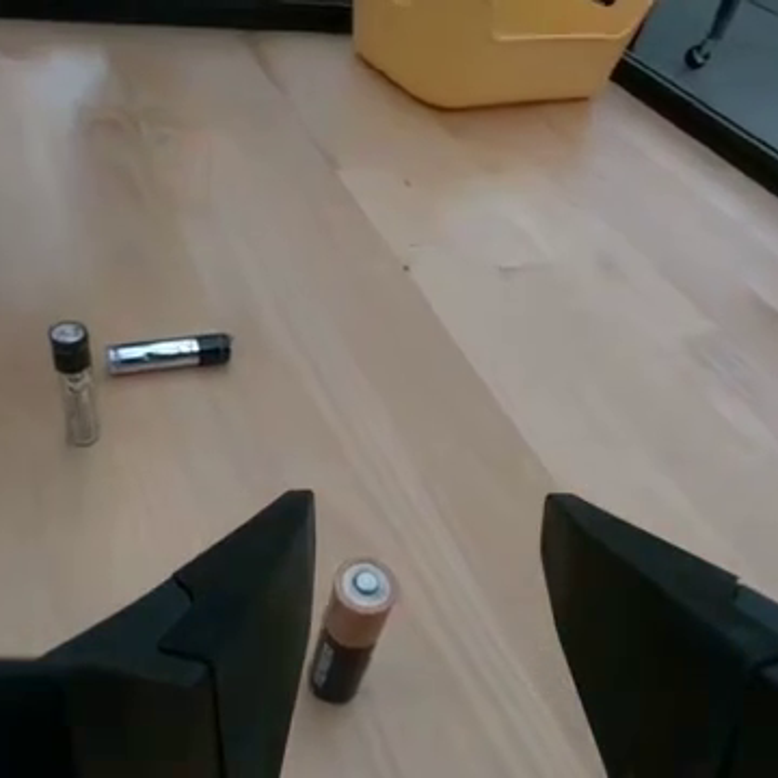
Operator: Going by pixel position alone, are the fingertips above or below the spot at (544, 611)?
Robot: above
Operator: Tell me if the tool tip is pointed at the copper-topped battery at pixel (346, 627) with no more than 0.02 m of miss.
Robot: nope
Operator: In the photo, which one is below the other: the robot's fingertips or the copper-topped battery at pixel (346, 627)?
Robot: the copper-topped battery at pixel (346, 627)
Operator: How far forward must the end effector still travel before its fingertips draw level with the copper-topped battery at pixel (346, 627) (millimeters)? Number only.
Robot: 29
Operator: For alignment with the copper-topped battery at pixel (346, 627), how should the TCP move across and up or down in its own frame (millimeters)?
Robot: 15 to the left, 45 down
